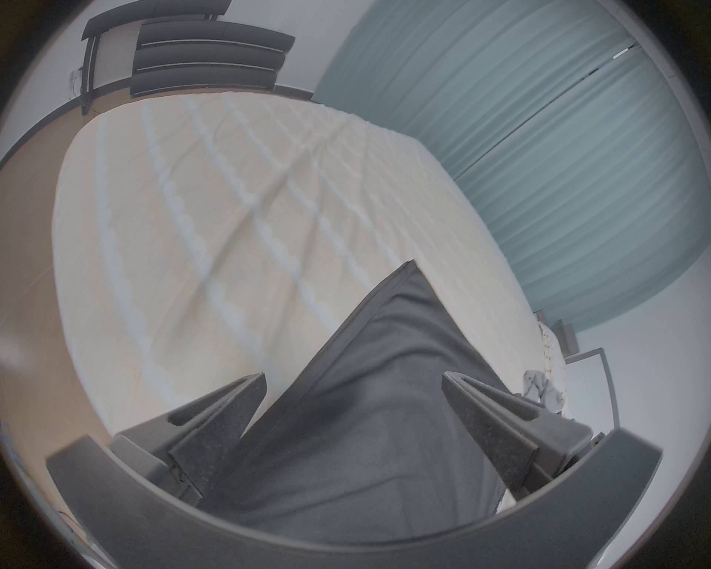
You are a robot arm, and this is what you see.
the point at (298,407) depth from viewpoint	142 mm
the point at (463,225) depth (from camera)	642 mm
the point at (176,275) distance from lens	128 mm
depth at the point at (258,353)	147 mm
more remote of the point at (257,447) and the point at (230,271)	the point at (230,271)
the point at (460,268) camera range	444 mm
